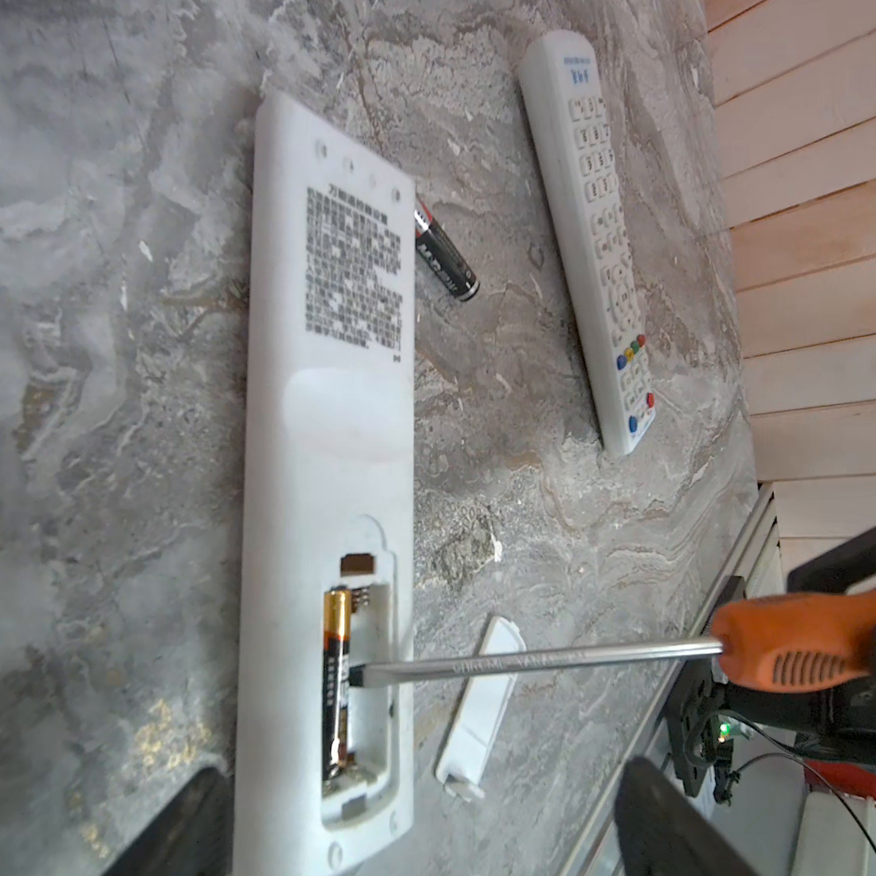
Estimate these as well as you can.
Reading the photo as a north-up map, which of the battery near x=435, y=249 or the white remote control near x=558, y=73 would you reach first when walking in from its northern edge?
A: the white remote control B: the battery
A
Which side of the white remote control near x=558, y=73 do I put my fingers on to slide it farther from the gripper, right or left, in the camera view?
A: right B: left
B
